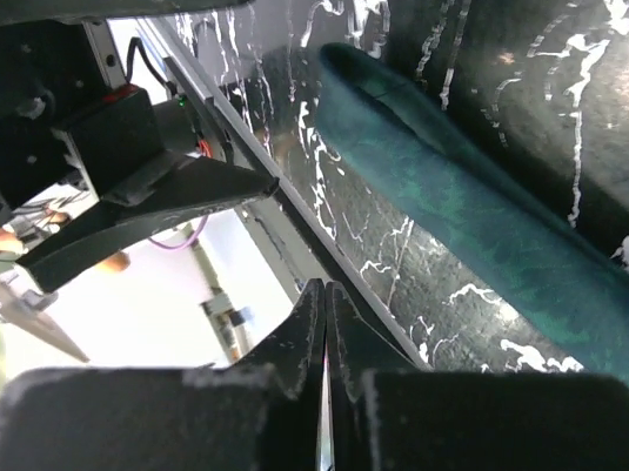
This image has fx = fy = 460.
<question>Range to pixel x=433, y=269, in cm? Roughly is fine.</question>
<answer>Pixel x=433, y=269 appears at a camera distance of 21 cm.</answer>
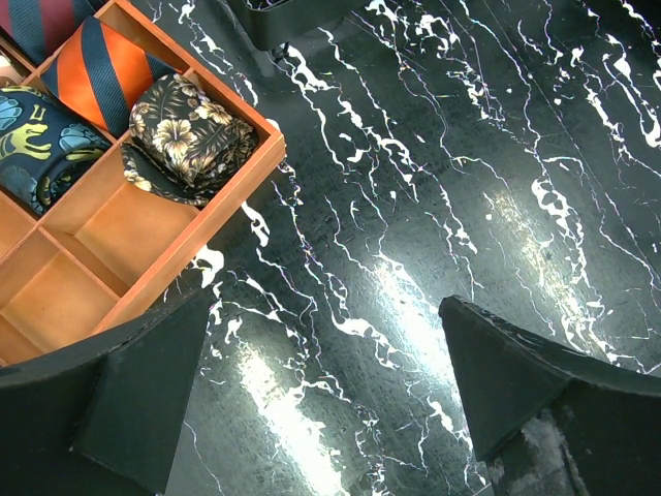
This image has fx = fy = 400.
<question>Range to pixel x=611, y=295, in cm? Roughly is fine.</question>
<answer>Pixel x=611, y=295 appears at a camera distance of 37 cm.</answer>
